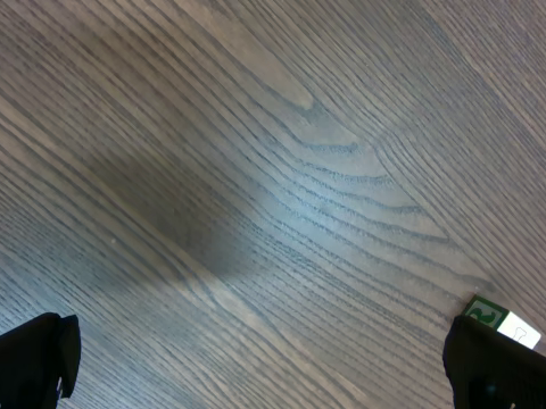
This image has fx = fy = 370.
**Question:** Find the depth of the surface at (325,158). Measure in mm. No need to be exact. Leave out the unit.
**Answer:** 239

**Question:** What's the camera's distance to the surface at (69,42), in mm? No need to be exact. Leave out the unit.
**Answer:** 198

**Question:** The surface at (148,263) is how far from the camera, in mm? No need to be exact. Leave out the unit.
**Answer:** 222

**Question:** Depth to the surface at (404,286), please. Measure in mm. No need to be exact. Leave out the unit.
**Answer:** 263

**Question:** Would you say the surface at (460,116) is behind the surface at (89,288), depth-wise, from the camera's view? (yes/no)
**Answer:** Yes.

